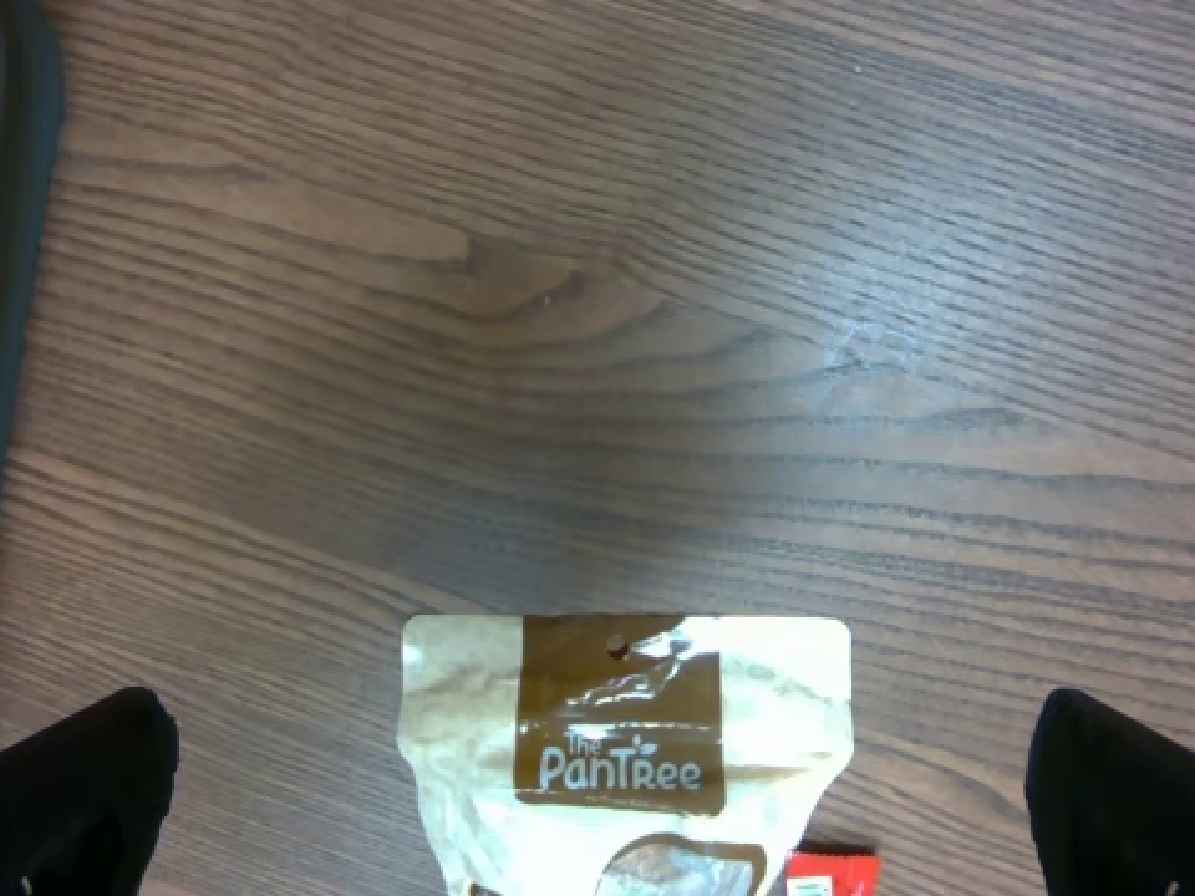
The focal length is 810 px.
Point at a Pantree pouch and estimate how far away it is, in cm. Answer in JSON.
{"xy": [626, 742], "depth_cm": 27.1}
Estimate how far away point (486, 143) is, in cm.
26.2
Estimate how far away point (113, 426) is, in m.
0.293
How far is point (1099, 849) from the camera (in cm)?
7.6
